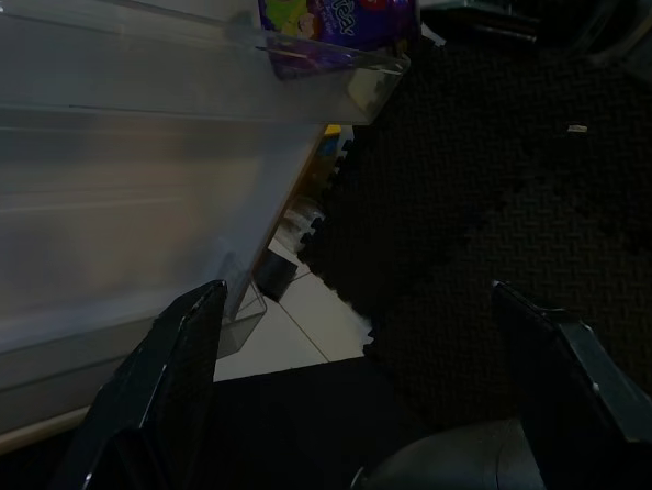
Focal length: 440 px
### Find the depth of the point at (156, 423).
6.9 cm

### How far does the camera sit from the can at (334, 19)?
29.1 cm

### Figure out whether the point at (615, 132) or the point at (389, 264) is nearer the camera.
the point at (615, 132)

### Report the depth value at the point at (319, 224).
109.0 cm

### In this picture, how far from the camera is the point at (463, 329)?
93.1 cm

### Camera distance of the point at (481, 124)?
92.1 cm

